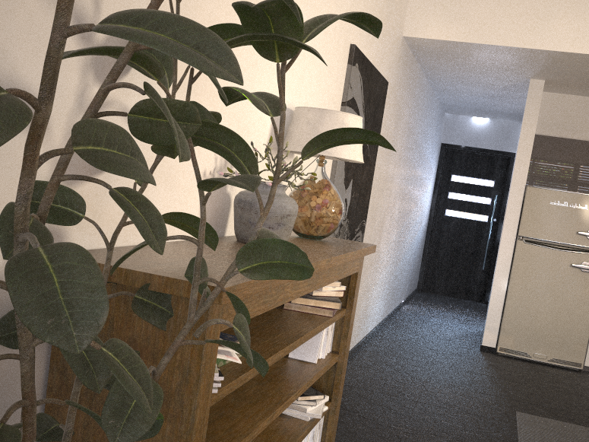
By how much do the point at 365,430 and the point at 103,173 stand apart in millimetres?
2747

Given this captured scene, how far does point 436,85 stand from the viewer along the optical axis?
7773 millimetres

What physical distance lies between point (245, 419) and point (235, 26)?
1.27 m

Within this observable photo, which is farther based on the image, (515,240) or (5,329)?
(515,240)

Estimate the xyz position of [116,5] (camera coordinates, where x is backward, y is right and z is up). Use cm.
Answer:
(-176, -45, 55)

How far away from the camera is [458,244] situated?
1016 centimetres

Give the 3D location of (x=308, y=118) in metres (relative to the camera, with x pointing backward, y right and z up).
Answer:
(-2.97, 0.06, 0.45)

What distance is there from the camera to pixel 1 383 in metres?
1.55

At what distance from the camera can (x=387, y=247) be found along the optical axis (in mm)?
6739

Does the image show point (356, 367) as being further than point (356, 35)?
Yes

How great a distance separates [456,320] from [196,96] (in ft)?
21.7

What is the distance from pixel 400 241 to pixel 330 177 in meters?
3.65

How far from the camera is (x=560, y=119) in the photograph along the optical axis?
703 cm

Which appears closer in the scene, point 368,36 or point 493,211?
point 368,36

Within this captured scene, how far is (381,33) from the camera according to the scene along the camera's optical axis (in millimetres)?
4843

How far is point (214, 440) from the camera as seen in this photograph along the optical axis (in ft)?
6.66

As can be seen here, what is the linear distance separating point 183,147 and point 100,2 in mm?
934

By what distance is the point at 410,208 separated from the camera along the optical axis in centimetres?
798

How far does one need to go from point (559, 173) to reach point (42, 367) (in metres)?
6.07

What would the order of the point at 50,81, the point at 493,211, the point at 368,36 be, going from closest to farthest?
1. the point at 50,81
2. the point at 368,36
3. the point at 493,211

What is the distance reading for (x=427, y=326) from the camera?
7554 millimetres

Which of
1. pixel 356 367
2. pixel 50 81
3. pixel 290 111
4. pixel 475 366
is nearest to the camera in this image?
pixel 50 81

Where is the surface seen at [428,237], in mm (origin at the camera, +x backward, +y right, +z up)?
(-10232, 2049, -256)
